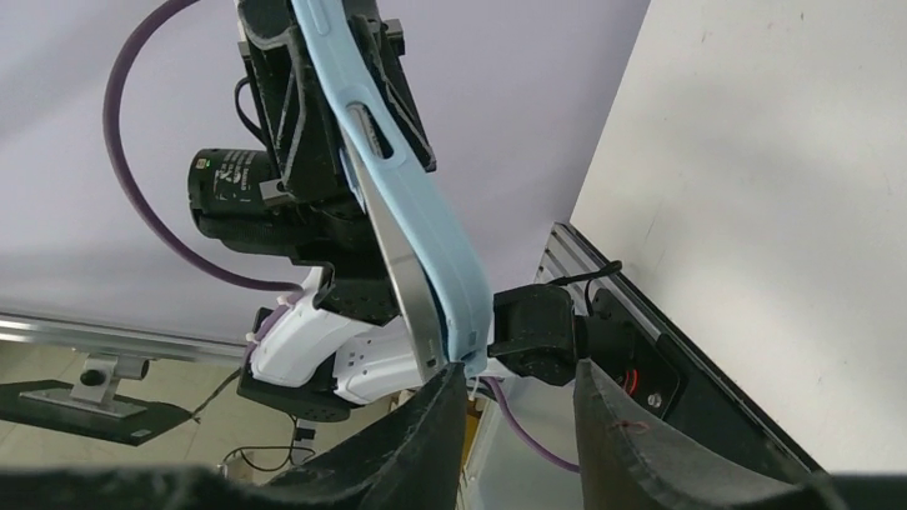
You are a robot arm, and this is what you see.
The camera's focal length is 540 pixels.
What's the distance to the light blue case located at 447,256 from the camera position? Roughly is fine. About 12 centimetres
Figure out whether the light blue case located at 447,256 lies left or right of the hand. Left
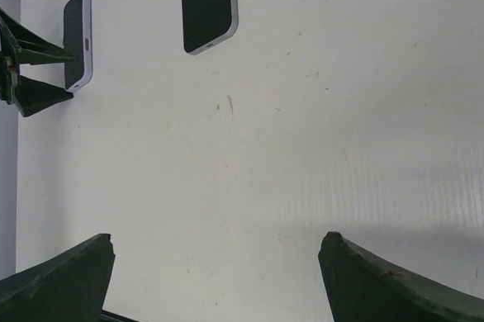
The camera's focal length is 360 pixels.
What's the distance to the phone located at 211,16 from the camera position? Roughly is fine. About 36 centimetres
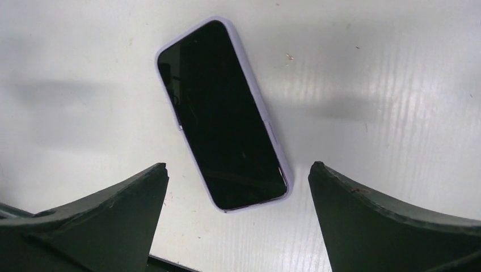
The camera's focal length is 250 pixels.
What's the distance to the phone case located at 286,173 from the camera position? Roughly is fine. About 19 centimetres
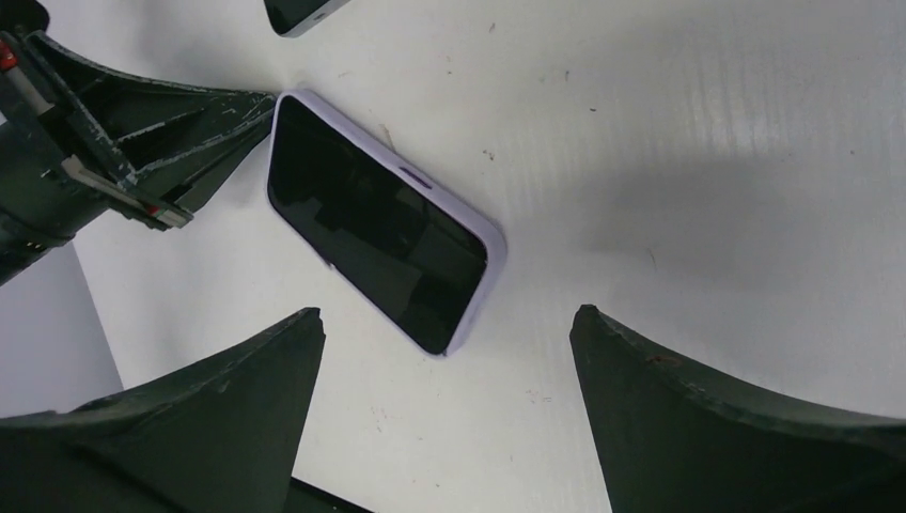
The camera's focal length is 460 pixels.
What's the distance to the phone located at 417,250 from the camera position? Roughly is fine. About 21 centimetres
